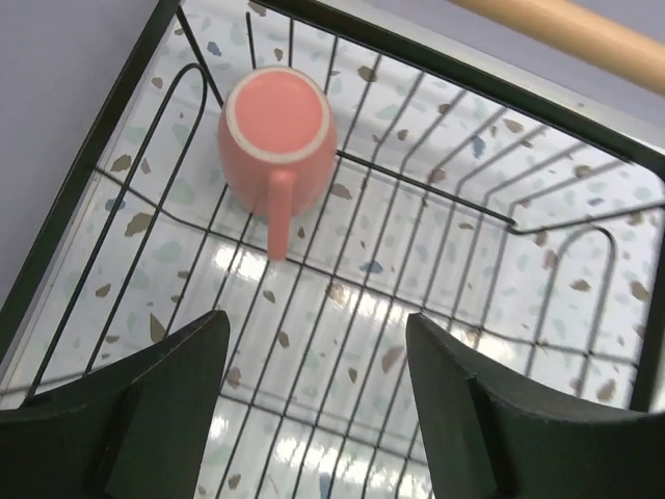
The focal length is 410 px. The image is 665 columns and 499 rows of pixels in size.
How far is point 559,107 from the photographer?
21.9cm

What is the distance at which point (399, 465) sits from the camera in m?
0.340

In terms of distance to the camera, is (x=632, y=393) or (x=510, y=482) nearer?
(x=510, y=482)

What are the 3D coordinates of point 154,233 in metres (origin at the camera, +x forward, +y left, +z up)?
(0.333, 0.152, 0.016)

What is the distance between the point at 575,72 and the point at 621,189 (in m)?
0.124

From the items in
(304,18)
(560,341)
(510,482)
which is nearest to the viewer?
(510,482)

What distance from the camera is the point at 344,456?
1.097 ft

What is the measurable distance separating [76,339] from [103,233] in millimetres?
150

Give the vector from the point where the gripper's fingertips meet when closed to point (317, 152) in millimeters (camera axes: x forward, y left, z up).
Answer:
(87, 4, 83)

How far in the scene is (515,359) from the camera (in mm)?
364

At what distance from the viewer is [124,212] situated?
13.04 inches

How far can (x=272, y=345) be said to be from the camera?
1.096 ft

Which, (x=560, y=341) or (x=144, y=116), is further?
(x=560, y=341)

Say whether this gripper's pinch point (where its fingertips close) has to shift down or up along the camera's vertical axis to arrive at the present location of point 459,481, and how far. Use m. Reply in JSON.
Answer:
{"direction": "down", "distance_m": 0.027}

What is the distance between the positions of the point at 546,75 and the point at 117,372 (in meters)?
0.440

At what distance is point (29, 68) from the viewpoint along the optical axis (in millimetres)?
256

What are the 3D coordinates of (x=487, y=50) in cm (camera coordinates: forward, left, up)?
(38.4, -14.2, 19.4)

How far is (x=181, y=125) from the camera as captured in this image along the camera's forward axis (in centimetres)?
34.5

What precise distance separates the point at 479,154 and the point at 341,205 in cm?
14.2

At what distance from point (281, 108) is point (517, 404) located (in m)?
0.201

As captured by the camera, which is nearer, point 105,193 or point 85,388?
point 85,388

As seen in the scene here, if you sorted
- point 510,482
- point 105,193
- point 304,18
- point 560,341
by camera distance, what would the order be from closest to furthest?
point 510,482, point 304,18, point 105,193, point 560,341

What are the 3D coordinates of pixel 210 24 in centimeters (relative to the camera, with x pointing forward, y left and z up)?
(35.7, 11.5, 20.3)

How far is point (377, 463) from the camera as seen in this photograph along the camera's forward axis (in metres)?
0.338

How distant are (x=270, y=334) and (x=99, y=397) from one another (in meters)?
0.269

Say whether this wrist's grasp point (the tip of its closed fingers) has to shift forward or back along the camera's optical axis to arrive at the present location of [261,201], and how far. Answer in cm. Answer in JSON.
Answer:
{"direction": "forward", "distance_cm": 10.9}

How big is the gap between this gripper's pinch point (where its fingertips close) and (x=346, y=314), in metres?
0.201
